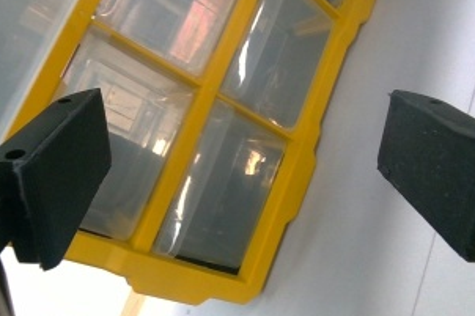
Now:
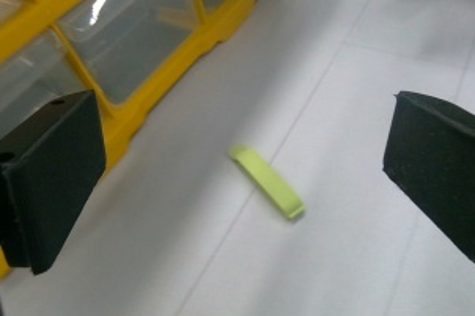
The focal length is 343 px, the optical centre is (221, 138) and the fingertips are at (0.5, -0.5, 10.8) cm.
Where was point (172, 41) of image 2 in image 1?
[317, 48]
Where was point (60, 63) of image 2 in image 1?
[235, 116]
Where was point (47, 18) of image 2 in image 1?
[212, 92]
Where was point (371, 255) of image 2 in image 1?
out of view
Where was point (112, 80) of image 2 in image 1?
[279, 110]
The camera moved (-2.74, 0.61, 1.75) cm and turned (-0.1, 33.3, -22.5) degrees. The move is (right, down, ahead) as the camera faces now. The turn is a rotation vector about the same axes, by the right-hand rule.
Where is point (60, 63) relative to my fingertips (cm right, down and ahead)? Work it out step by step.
Match in image 1: (235, 116)
Lens distortion: small
With the camera's turn undone = (235, 116) rotated by (0.1, -33.3, 22.5) degrees = (31, 76)
Disparity in x = 31 - 60 = -29 px
Pixels from centre = 31 - 221 = -190 px
Depth = (focal length * move right - pixels from centre * move ahead) / disparity = (343 * (-2.74) - (-190) * 1.75) / (-29) = (-939.82 - (-332.5)) / (-29) = -607.32 / (-29) = 20.9 cm
Right of the camera = (x - centre x) * depth / focal length = (60 - 221) * 20.9 / 343 = -9.8 cm
Down from the camera = (y - centre y) * depth / focal length = (63 - 138) * 20.9 / 343 = -4.6 cm
Offset = (right, down, depth) - fingertips = (-9.8, -4.6, 20.9) - (0.5, -0.5, 10.8) = (-10.3, -4.1, 10.1) cm
Between the fingers? no
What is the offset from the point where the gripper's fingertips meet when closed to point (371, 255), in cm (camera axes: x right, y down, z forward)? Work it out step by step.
Match in image 1: out of view, so can't triangulate
Depth ≈ 18.6 cm
Right of the camera = (x - centre x) * depth / focal length = (371 - 221) * 18.6 / 343 = 8.1 cm
Down from the camera = (y - centre y) * depth / focal length = (255 - 138) * 18.6 / 343 = 6.3 cm
Offset = (right, down, depth) - fingertips = (8.1, 6.3, 18.6) - (0.5, -0.5, 10.8) = (7.6, 6.8, 7.8) cm
Between the fingers? no
